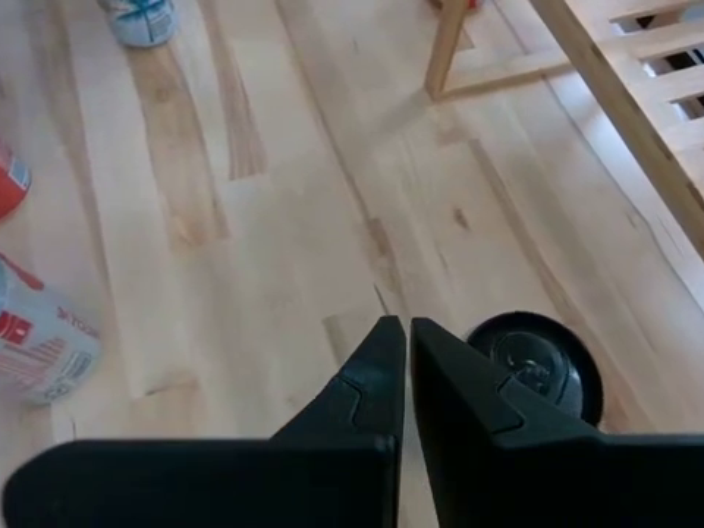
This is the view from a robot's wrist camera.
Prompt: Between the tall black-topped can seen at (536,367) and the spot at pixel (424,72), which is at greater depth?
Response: The spot at pixel (424,72)

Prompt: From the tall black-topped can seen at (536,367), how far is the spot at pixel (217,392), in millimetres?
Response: Approximately 213 mm

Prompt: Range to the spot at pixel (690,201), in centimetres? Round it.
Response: Approximately 20 cm

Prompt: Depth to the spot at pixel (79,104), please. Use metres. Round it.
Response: Approximately 0.40 m

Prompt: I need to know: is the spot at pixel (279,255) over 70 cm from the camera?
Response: No

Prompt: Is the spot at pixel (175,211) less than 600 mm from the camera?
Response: Yes

